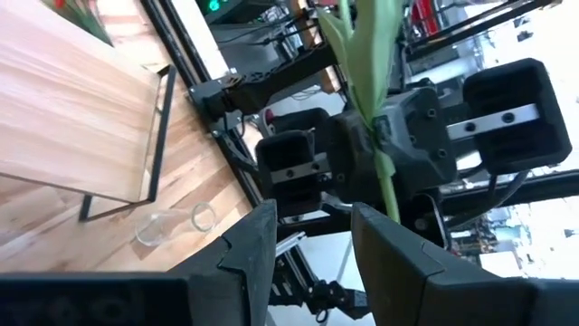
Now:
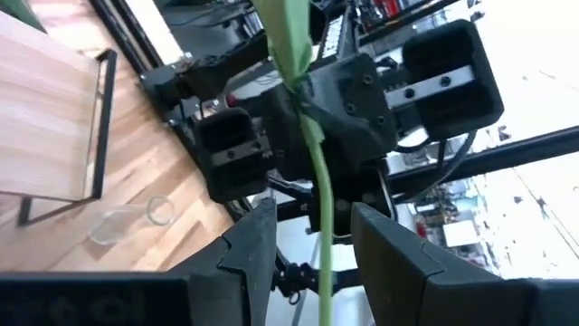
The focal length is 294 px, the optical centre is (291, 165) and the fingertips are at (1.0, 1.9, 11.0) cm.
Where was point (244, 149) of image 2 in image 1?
[304, 170]
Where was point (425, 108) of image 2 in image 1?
[485, 141]
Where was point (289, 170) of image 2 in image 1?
[348, 194]
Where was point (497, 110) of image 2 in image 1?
[564, 149]
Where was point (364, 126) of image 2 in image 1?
[424, 157]
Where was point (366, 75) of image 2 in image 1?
[431, 109]
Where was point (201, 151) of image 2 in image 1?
[261, 168]
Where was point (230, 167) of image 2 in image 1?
[286, 185]
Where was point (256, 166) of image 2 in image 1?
[311, 185]
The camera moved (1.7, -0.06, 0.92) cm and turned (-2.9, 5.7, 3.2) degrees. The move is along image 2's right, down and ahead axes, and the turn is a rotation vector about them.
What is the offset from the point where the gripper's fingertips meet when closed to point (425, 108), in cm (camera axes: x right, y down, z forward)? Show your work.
Same point in image 1: (485, 141)
Lens distortion: small, but the shift is too small to rely on once the turn is undone
Depth by eye ≈ 18.0 cm
Right of the camera = (x − centre x) × depth / focal length = (425 − 291) × 18.0 / 294 = 8.2 cm
Down from the camera = (y − centre y) × depth / focal length = (108 − 165) × 18.0 / 294 = -3.5 cm
Offset = (right, down, depth) − fingertips = (8.2, -3.5, 18.0) − (1.0, 1.9, 11.0) = (7.2, -5.4, 7.0) cm
Would closing now pinch that exact spot? no
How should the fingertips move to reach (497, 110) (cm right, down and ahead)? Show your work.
Same point in image 1: (564, 149)
Lens distortion: too large to triangulate
Depth by eye ≈ 16.0 cm
Right of the camera = (x − centre x) × depth / focal length = (497 − 291) × 16.0 / 294 = 11.2 cm
Down from the camera = (y − centre y) × depth / focal length = (110 − 165) × 16.0 / 294 = -3.0 cm
Offset = (right, down, depth) − fingertips = (11.2, -3.0, 16.0) − (1.0, 1.9, 11.0) = (10.2, -4.9, 5.0) cm
Would closing now pinch that exact spot? no
